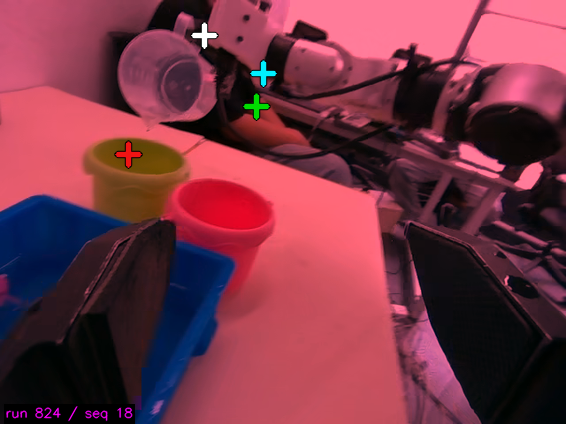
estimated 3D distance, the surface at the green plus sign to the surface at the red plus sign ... 75.5 centimeters.
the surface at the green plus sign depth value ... 110.4 centimeters.
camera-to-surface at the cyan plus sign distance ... 36.5 centimeters.
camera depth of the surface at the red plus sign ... 41.0 centimeters.
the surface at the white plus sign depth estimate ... 35.3 centimeters.
